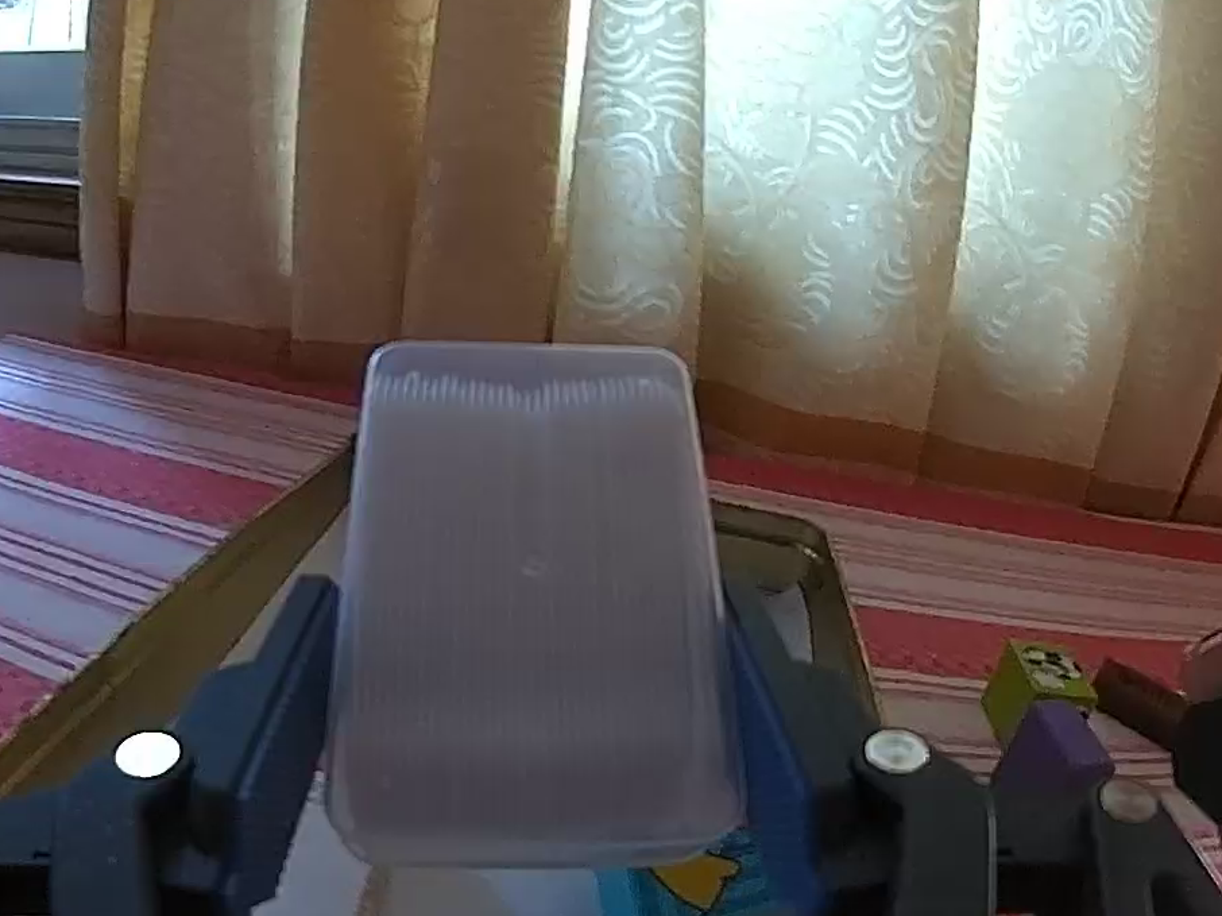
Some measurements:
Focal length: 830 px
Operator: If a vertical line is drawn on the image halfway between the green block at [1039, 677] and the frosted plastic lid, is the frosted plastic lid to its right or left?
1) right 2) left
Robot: 2
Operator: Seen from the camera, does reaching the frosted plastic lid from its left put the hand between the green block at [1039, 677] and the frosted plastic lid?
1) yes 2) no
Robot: 2
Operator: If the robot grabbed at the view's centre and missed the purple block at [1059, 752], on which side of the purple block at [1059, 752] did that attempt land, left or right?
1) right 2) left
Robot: 2
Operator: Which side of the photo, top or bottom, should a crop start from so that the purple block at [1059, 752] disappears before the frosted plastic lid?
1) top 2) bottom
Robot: 2
